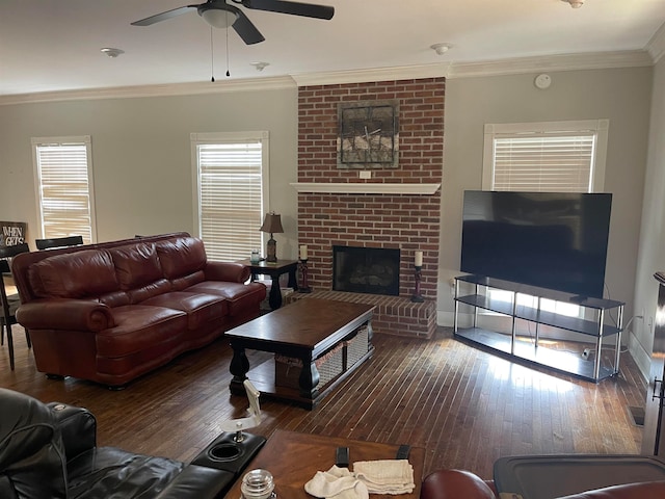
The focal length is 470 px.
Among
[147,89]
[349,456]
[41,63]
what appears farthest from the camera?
[147,89]

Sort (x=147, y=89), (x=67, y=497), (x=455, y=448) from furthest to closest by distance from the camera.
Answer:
(x=147, y=89) > (x=455, y=448) > (x=67, y=497)

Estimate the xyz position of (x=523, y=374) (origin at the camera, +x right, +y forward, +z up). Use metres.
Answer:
(1.58, 3.89, -1.04)

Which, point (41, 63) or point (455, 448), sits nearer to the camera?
point (455, 448)

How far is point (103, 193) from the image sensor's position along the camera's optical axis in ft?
21.8

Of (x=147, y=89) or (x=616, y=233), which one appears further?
(x=147, y=89)

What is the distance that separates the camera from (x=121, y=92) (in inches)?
249

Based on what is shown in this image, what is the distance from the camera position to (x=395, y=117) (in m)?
5.10

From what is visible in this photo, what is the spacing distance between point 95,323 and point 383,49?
3.35 metres

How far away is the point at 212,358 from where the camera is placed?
4211 millimetres

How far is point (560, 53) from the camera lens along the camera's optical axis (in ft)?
14.4

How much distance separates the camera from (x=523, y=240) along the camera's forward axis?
171 inches

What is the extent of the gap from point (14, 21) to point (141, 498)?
3.75 meters

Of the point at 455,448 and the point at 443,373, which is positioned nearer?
the point at 455,448

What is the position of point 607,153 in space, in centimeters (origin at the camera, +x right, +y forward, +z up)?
(258, 442, 90)

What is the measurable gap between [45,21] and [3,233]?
479cm

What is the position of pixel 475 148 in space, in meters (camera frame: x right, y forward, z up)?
(1.49, 4.91, 1.06)

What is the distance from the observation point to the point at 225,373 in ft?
12.6

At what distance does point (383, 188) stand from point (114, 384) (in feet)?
10.5

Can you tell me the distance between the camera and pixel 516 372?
394 cm

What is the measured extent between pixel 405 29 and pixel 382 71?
51.2 inches

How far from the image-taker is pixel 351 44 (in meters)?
4.16

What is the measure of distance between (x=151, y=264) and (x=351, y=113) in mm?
2668
